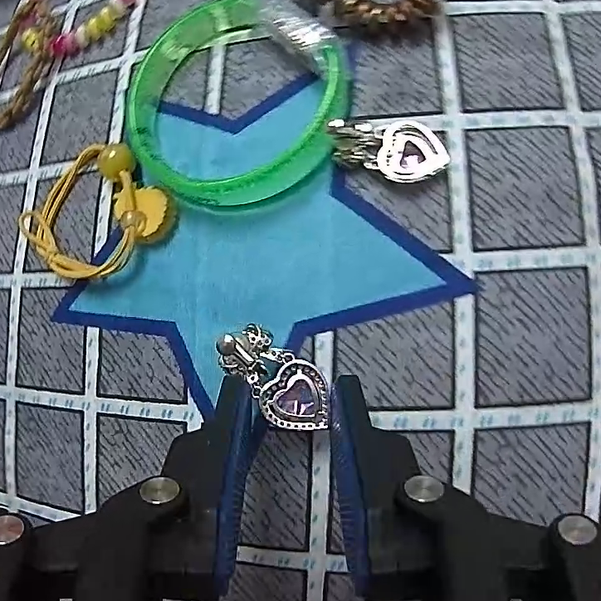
(1) Should a person facing the camera turn right to look at the silver heart pendant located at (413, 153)?
Solution: no
(2) If one sentence says the silver heart pendant is not left of centre and another says the silver heart pendant is not right of centre, which sentence is wrong, the second or the first?
Solution: the second
